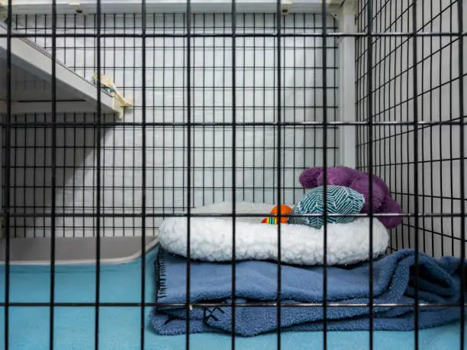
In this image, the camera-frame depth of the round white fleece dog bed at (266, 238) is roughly 1.1 m.
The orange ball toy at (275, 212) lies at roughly 1.4 m from the camera.
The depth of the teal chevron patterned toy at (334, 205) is 1.2 m.
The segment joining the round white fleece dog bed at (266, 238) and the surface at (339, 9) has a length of 0.8 m.
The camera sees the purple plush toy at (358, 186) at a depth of 1.3 m.
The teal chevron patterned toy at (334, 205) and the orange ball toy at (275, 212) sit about 0.2 m from each other.
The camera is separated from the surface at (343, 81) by 1.7 m.
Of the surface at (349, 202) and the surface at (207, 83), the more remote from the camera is the surface at (207, 83).
